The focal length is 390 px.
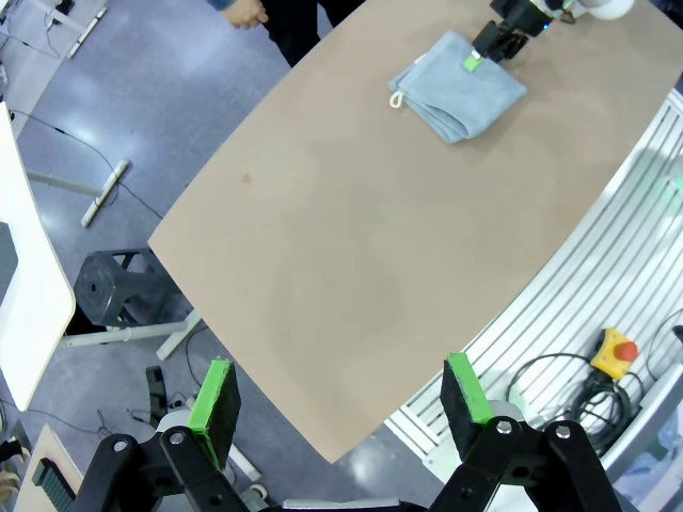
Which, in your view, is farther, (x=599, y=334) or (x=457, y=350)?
(x=599, y=334)

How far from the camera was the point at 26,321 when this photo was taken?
3.039 ft

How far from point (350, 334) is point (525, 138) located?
455 mm

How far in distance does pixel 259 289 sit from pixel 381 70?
0.469 meters

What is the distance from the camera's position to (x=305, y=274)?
2.226 feet

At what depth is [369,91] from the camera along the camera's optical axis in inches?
26.40

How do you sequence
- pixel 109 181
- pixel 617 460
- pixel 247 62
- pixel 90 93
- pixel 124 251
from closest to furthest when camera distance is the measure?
1. pixel 617 460
2. pixel 124 251
3. pixel 247 62
4. pixel 109 181
5. pixel 90 93

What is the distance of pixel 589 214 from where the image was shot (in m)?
0.673

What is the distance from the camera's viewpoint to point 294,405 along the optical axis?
667 millimetres

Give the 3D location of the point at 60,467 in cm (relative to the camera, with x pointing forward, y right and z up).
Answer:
(85.3, -87.3, -63.8)

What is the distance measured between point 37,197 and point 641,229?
3260mm

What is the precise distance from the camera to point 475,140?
616 mm

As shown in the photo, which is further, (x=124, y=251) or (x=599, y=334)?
(x=124, y=251)

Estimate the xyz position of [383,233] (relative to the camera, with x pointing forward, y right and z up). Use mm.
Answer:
(647, 72, 50)

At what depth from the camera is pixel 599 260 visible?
66.4 cm

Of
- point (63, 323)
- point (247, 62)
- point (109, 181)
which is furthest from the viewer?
point (109, 181)

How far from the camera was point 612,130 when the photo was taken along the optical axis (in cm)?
54.8

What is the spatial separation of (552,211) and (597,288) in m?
0.233

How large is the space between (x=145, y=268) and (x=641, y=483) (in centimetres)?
211.7

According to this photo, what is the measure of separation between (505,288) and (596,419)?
15.54 inches

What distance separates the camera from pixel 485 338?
719mm

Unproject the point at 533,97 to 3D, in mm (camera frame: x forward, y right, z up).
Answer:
(591, 344, 296)

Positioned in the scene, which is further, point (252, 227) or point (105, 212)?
point (105, 212)
